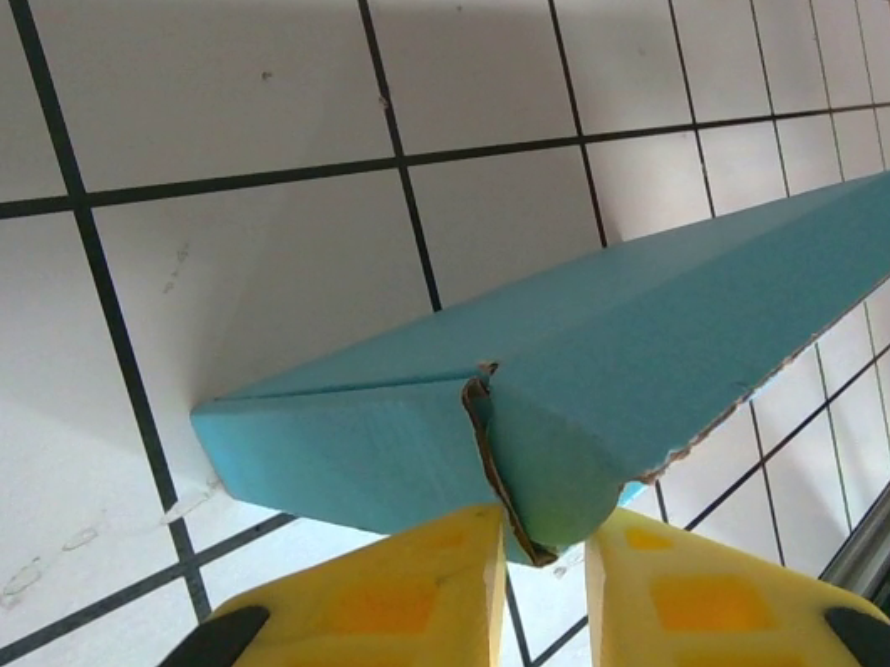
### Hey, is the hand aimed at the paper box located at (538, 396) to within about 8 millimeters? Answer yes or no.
no

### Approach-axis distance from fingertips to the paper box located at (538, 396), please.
The forward distance from the fingertips along the gripper's pointing direction to the paper box located at (538, 396) is 0.007 meters.

